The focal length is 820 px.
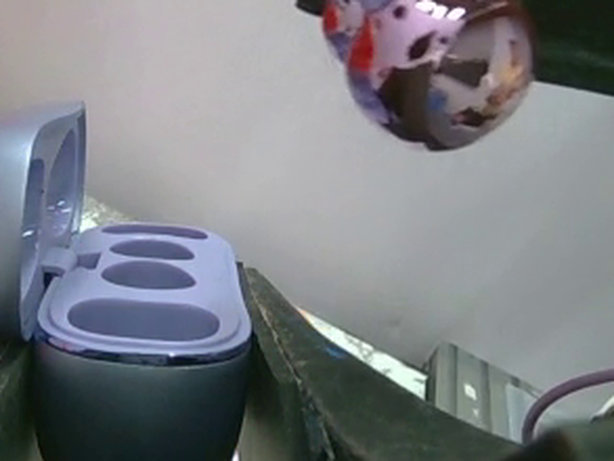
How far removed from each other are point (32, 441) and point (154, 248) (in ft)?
0.117

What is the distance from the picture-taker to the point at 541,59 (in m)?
0.097

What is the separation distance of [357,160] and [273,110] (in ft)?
0.269

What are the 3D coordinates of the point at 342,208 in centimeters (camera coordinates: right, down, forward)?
(2.8, -1.9, 72.6)

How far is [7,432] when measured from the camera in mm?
89

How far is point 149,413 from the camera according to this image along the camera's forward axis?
0.304 feet

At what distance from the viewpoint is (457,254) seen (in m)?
0.730

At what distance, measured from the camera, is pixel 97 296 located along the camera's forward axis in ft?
0.338

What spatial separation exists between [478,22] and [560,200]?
0.642 meters

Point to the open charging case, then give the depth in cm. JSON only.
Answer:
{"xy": [139, 376], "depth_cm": 9.2}

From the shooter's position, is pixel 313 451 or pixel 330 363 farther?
pixel 330 363

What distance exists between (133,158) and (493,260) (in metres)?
0.323

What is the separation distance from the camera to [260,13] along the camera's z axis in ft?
2.198

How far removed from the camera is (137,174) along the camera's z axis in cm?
74.1

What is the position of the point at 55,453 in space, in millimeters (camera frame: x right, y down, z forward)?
(-31, 28, 99)

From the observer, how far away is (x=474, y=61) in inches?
3.30

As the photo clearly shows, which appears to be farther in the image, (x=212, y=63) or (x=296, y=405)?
(x=212, y=63)

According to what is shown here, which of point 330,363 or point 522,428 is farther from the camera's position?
point 522,428
